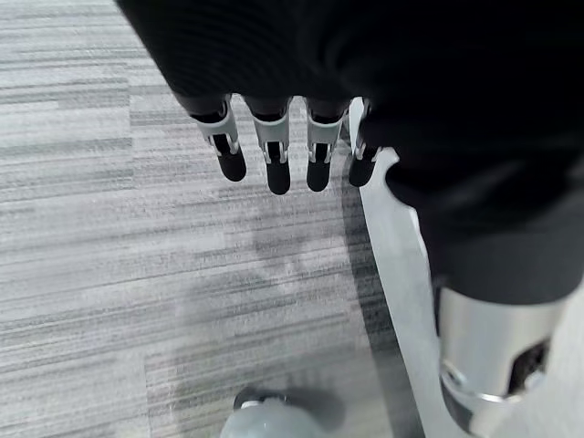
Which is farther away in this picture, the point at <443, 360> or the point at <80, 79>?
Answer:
point at <80, 79>
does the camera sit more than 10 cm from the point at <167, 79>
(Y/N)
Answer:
N
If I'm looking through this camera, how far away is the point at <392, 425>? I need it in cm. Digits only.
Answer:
44.6
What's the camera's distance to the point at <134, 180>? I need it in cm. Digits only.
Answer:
47.7
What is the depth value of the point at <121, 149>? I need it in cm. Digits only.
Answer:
48.7
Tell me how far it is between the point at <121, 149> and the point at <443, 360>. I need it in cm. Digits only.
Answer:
55.3
